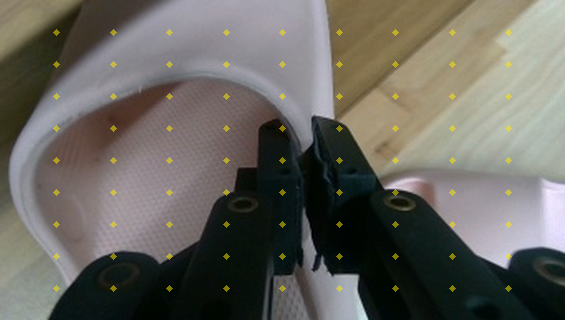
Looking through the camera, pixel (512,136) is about 34.6 centimeters away.
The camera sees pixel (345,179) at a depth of 8.3 centimeters.
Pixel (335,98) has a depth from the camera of 36.8 centimeters.
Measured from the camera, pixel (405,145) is 35.0 centimeters away.
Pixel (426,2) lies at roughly 39.0 centimeters from the camera.
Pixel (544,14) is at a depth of 37.9 centimeters.
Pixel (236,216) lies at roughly 7.4 centimeters from the camera.
